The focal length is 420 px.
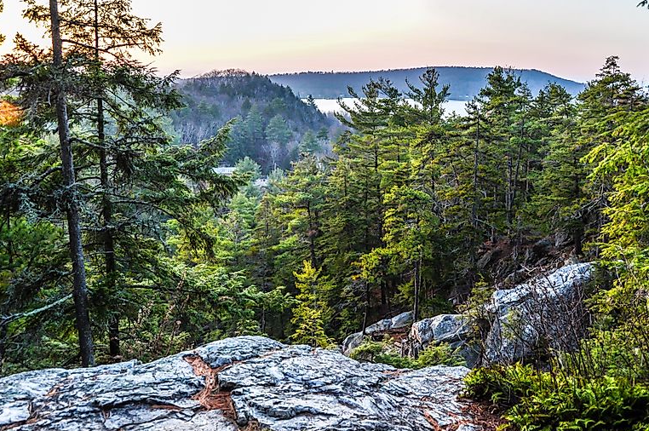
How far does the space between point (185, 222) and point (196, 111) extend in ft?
242

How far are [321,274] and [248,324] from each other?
11989 millimetres

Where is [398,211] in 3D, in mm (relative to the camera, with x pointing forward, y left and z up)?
(15037, -2673, 142)

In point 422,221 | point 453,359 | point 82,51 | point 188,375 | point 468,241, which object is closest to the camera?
point 188,375

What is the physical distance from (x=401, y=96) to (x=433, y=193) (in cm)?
1109

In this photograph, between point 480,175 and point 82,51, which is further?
point 480,175

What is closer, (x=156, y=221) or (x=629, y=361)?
(x=629, y=361)

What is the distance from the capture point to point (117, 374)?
3.98 m

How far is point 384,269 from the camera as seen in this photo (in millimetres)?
17582

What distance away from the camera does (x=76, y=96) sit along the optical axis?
608 centimetres

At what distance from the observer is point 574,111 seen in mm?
18111

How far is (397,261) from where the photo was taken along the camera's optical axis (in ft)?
54.3

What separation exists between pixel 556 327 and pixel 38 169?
7261 millimetres

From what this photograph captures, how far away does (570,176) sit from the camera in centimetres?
1552

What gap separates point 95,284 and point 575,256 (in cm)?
1587

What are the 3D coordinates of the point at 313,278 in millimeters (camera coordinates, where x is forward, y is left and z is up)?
(15987, 436, -2431)

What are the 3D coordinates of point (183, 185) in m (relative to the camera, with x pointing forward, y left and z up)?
(7.67, 2.59, 0.56)

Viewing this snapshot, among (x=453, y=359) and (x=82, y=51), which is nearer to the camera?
(x=82, y=51)

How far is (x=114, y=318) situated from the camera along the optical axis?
22.8 ft

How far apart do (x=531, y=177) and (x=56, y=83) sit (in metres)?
18.7

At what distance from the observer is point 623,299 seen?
16.2 ft

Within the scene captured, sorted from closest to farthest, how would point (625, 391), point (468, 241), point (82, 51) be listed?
point (625, 391) → point (82, 51) → point (468, 241)

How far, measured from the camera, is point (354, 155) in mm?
21857
